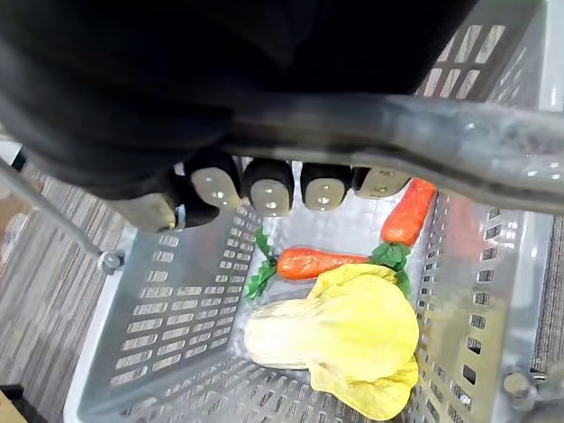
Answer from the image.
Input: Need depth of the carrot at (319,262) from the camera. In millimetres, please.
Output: 342
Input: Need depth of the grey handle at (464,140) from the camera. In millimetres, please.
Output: 52
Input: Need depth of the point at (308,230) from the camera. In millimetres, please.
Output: 376
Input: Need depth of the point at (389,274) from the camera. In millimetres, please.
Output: 300
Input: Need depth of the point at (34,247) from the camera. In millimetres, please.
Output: 890
